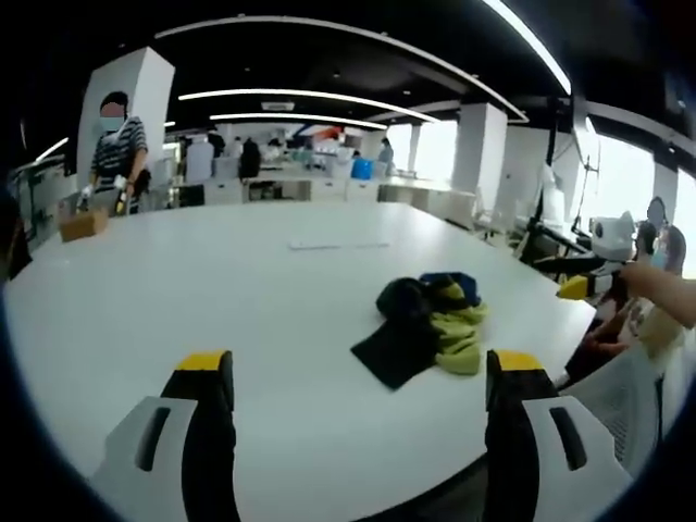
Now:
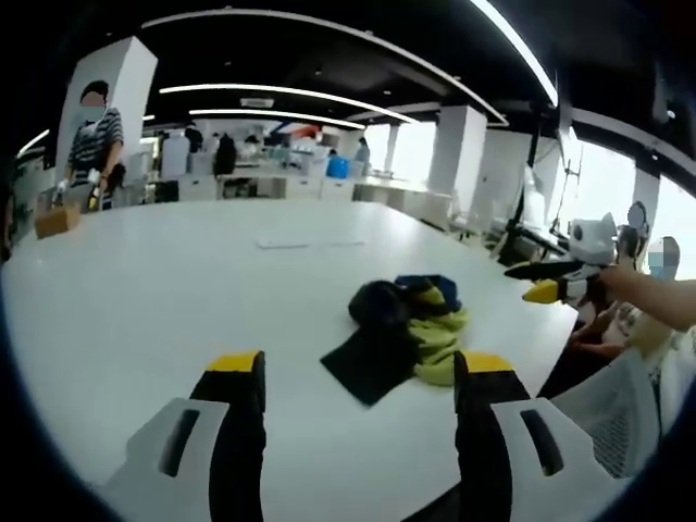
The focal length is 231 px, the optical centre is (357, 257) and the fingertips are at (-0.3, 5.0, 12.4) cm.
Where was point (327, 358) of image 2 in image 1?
[357, 347]
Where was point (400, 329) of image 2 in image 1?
[423, 322]
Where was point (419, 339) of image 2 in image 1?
[440, 331]
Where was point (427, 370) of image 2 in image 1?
[448, 359]
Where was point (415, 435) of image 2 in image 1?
[435, 417]
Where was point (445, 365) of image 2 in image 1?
[465, 355]
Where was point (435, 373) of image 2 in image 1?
[455, 362]
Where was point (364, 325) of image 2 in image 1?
[391, 318]
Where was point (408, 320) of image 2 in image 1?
[430, 313]
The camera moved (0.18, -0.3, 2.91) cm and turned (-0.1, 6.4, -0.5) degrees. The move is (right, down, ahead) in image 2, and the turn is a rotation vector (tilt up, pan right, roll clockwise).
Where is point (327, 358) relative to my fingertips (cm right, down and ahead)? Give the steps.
In image 1: (357, 347)
Lens distortion: too large to triangulate
Depth by eye ≈ 27.0 cm
Right of the camera ≈ -3.7 cm
Down from the camera ≈ 12.8 cm
Offset = (right, down, depth) - fingertips = (-3.7, 12.8, 27.0) - (-0.3, 5.0, 12.4) = (-3.4, 7.8, 14.6) cm
If I closed now, would that point be between the fingertips? no
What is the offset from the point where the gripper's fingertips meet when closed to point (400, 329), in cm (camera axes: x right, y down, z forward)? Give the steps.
In image 1: (423, 322)
Lens distortion: too large to triangulate
Depth by eye ≈ 28.4 cm
Right of the camera ≈ 5.6 cm
Down from the camera ≈ 9.3 cm
Offset = (right, down, depth) - fingertips = (5.6, 9.3, 28.4) - (-0.3, 5.0, 12.4) = (5.9, 4.3, 16.0) cm
If I closed now, would that point be between the fingertips? no
